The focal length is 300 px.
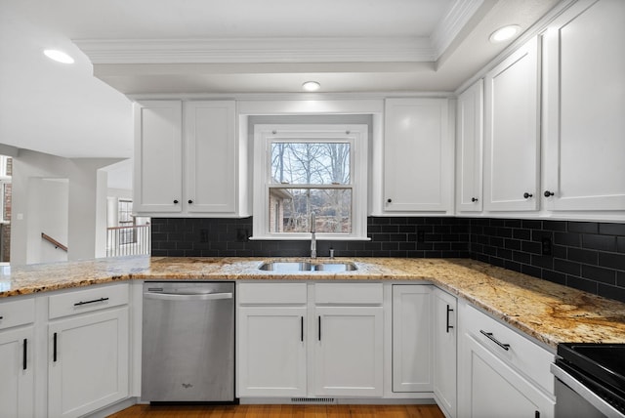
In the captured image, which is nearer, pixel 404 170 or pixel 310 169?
pixel 404 170

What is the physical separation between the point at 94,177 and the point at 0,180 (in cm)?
279

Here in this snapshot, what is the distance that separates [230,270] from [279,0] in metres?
1.70

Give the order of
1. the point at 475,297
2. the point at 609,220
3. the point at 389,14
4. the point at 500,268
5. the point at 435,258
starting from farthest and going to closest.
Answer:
1. the point at 435,258
2. the point at 500,268
3. the point at 389,14
4. the point at 475,297
5. the point at 609,220

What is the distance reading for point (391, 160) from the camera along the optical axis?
2328mm

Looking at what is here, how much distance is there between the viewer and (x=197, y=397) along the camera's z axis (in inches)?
77.5

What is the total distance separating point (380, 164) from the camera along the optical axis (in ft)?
7.88

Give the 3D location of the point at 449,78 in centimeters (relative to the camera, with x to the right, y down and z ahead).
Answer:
(98, -93, 211)

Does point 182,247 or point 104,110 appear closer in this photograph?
point 182,247

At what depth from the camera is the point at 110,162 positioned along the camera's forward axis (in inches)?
245

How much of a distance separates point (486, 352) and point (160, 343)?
192cm

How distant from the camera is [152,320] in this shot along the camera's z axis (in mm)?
1970

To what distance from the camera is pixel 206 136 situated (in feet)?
7.75

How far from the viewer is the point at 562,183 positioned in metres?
1.31

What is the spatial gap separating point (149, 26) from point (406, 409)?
3.02m

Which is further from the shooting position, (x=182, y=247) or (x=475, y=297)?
(x=182, y=247)

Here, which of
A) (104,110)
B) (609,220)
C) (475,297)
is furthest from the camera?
(104,110)

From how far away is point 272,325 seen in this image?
197 cm

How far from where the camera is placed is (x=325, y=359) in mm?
1973

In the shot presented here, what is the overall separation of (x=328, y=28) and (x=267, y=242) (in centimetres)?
172

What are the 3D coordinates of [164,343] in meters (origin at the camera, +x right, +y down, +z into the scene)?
(-0.98, 0.89, 1.97)

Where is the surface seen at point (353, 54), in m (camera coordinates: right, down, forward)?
(0.28, -1.06, 2.03)

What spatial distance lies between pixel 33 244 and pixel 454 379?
26.7 feet
